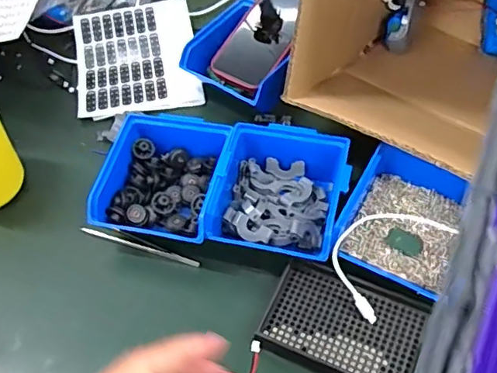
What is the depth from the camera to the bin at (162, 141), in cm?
54.6
